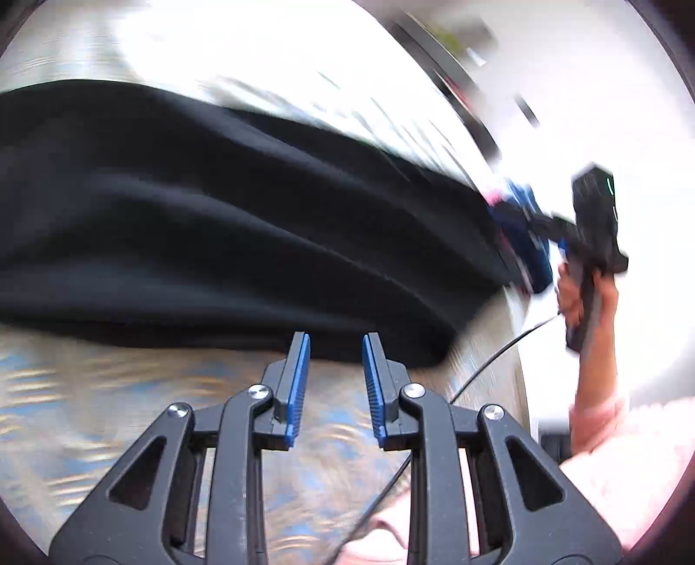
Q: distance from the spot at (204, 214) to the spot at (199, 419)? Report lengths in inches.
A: ~4.6 inches
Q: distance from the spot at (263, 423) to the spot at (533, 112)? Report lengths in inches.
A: ~99.6 inches
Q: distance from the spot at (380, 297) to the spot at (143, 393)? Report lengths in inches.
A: ~6.9 inches
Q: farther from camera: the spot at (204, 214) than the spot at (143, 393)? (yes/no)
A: yes
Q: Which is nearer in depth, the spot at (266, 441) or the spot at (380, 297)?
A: the spot at (266, 441)
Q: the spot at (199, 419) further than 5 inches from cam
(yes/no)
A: no
